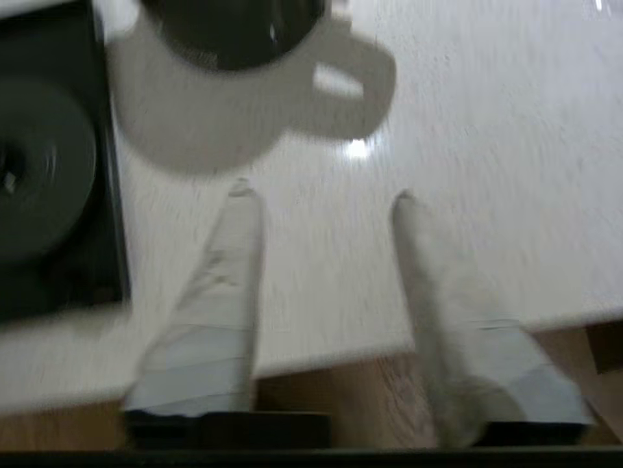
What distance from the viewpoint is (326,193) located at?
287 millimetres

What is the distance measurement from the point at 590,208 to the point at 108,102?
343 millimetres

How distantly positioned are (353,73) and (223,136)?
0.337 feet

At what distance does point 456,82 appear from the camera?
0.951 ft

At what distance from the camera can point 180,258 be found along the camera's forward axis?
0.955 feet

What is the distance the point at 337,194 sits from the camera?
0.286 meters

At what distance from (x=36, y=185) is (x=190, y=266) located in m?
0.125

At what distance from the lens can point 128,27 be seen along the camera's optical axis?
1.050ft

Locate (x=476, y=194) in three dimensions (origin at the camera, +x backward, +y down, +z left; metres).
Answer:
(-0.279, -0.026, -0.108)

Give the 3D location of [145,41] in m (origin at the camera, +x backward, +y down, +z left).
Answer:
(-0.317, -0.148, 0.128)

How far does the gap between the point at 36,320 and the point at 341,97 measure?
0.272 metres

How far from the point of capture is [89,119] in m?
0.295

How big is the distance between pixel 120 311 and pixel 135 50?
0.649ft

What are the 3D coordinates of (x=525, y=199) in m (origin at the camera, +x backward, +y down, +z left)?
(-0.277, -0.022, -0.139)

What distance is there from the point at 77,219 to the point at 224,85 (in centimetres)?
14.1

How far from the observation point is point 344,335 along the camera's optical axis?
274 mm

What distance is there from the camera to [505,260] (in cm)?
27.3

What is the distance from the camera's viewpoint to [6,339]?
11.59 inches
